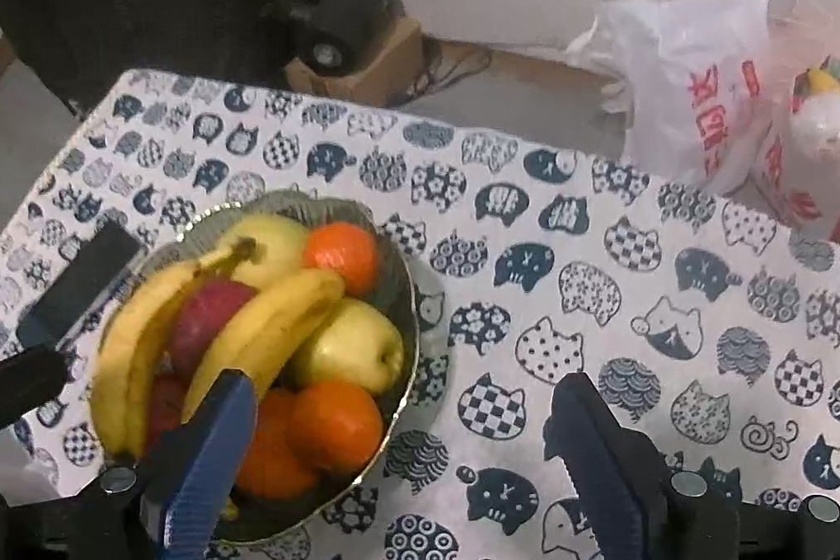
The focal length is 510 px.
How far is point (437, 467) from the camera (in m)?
0.260
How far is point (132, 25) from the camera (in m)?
0.617
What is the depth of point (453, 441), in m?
0.264
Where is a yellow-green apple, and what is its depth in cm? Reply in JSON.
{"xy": [354, 349], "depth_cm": 26.7}
